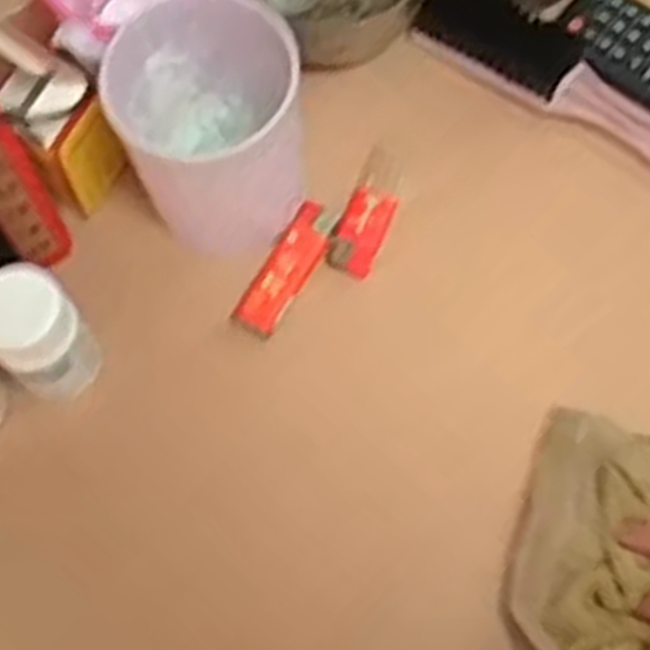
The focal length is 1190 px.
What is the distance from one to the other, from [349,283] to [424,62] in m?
0.138

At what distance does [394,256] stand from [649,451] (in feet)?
0.555

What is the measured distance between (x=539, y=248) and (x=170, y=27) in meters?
0.220

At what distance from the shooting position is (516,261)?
63.4 cm

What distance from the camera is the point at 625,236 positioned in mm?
632

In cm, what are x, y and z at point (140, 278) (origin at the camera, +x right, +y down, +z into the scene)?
(-9.8, -2.5, 64.4)

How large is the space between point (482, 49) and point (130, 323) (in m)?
0.241

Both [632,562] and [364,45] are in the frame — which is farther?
[364,45]

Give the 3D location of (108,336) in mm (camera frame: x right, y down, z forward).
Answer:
(-115, 6, 640)

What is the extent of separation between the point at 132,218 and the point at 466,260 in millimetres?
180

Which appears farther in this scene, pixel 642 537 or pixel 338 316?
pixel 338 316

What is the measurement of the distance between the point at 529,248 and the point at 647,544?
172 mm

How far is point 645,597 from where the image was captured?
0.546 metres

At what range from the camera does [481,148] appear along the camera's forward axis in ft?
2.155

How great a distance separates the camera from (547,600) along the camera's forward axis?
1.820ft

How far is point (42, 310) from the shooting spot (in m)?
0.563

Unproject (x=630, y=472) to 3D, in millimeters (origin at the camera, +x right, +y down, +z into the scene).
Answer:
(148, 71, 569)

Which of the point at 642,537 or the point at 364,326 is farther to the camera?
the point at 364,326

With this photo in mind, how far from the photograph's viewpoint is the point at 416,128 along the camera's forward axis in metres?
0.665

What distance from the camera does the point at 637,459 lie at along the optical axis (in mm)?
574

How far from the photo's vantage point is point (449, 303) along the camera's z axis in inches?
24.91
